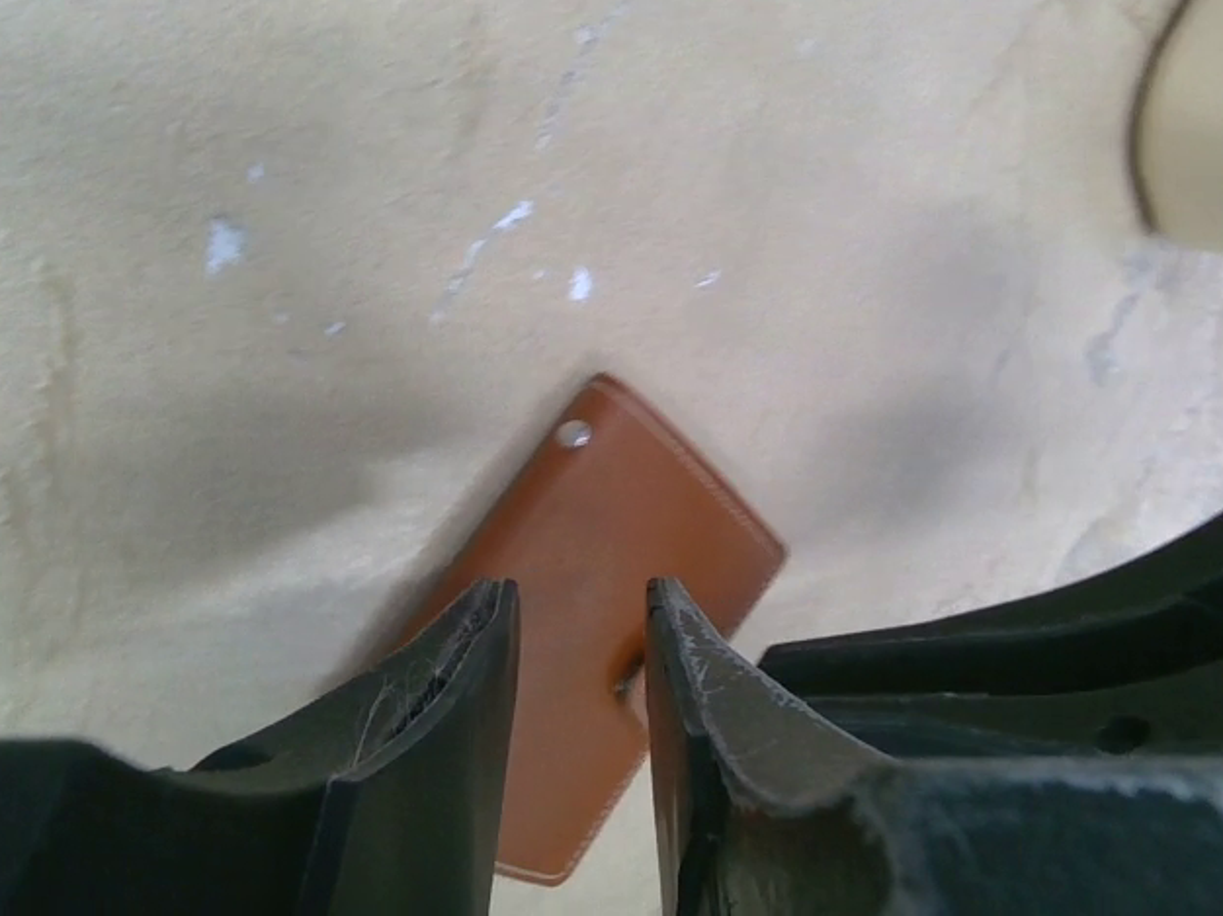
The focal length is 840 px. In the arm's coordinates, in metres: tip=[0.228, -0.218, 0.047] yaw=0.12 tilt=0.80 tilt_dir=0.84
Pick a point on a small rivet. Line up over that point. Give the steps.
Small rivet: pixel (573, 432)
Where the gripper would land: (468, 521)
Error right in the image ≈ 0.024 m
Error up in the image ≈ 0.016 m
Image right, in the arm's axes = (cos(yaw), sin(yaw)) = (cos(0.12), sin(0.12)) = (0.993, 0.120)
Image up, in the arm's axes = (-sin(yaw), cos(yaw)) = (-0.120, 0.993)
Move = error right × image right + error up × image up = 0.024 × (0.993, 0.120) + 0.016 × (-0.120, 0.993) = (0.022, 0.019) m
Target = tip + move = (0.228, -0.218) + (0.022, 0.019) = (0.250, -0.199) m
Length of the move = √(0.022² + 0.019²) = 0.029 m
Lined up to begin with (within 0.02 m)? 0.029 ≥ 0.02, so no
